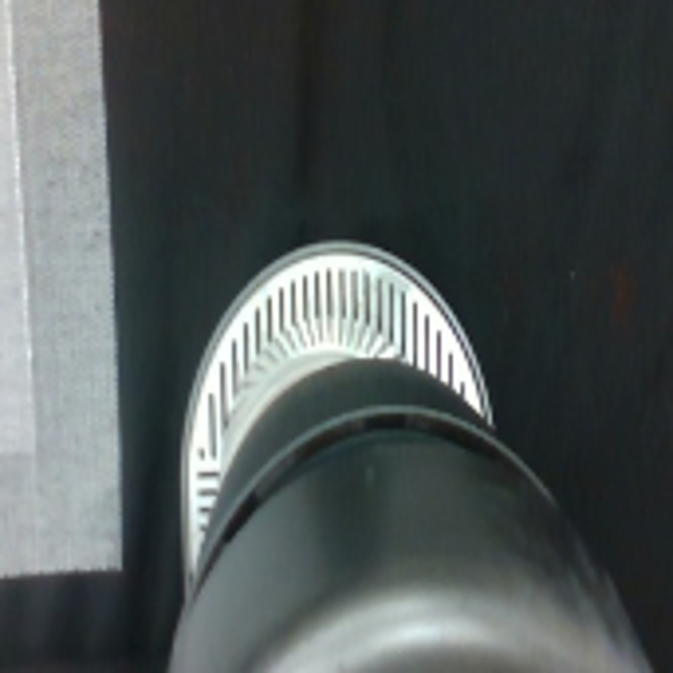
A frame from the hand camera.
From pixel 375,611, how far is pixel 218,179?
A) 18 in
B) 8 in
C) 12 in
C
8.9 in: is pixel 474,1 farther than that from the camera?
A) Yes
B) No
A
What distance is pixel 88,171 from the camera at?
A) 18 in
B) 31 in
A
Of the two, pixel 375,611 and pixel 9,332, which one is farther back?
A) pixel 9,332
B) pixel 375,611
A
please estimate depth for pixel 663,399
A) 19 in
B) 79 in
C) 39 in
A
